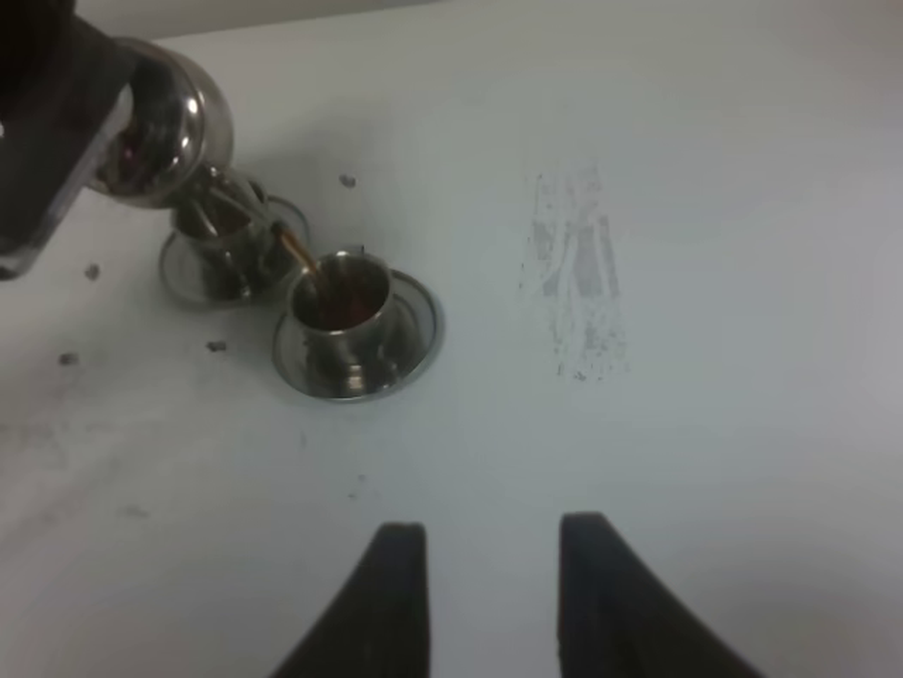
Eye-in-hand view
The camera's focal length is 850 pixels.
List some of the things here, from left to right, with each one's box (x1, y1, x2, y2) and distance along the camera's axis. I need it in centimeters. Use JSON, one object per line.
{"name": "metal saucer", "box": [158, 196, 310, 308], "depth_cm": 52.3}
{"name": "metal cup", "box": [171, 182, 274, 284], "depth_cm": 49.5}
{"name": "metal saucer", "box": [272, 271, 440, 403], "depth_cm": 46.8}
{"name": "metal cup", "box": [288, 250, 406, 393], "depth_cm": 45.4}

